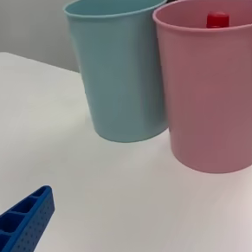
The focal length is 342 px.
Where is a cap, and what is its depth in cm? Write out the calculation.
Pixel: (217, 20)
Edges: (206, 20), (229, 20)
Size in the image = 229 - 206 = 23 px
Physical size: about 3.1 cm
Distance from the camera = focal length * physical size / size in the image = 342 * 3.1 / 23 = 46.1 cm
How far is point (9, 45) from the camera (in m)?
1.57
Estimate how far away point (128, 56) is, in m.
0.51
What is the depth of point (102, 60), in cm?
50.8
